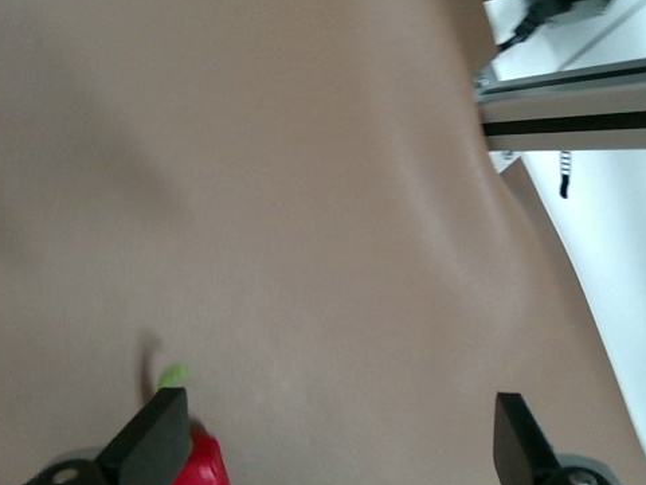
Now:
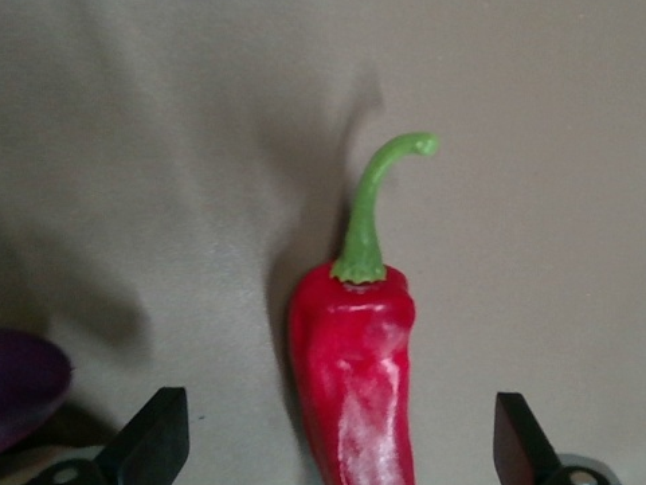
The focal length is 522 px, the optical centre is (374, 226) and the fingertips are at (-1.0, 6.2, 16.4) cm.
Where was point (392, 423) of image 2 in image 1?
out of view
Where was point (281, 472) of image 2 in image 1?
out of view
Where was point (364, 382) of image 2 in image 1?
out of view
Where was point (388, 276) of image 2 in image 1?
[196, 443]
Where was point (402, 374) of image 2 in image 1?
out of view
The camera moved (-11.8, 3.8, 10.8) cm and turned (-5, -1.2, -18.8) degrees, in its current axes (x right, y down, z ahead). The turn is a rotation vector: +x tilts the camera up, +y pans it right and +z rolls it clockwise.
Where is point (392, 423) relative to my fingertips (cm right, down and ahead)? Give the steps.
Match in image 1: out of view, so can't triangulate
Depth by eye: about 17.9 cm
Right of the camera = (x - centre x) * depth / focal length = (392 - 374) * 17.9 / 522 = 0.6 cm
Down from the camera = (y - centre y) * depth / focal length = (423 - 226) * 17.9 / 522 = 6.8 cm
Offset = (right, down, depth) - fingertips = (0.6, 6.8, 17.9) - (-1.0, 6.2, 16.4) = (1.6, 0.6, 1.5) cm
Between the fingers? maybe
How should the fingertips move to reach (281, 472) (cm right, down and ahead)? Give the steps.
Match in image 1: out of view, so can't triangulate
Depth by eye: about 20.4 cm
Right of the camera = (x - centre x) * depth / focal length = (281 - 374) * 20.4 / 522 = -3.6 cm
Down from the camera = (y - centre y) * depth / focal length = (472 - 226) * 20.4 / 522 = 9.6 cm
Offset = (right, down, depth) - fingertips = (-3.6, 9.6, 20.4) - (-1.0, 6.2, 16.4) = (-2.6, 3.4, 4.0) cm
Between the fingers? no
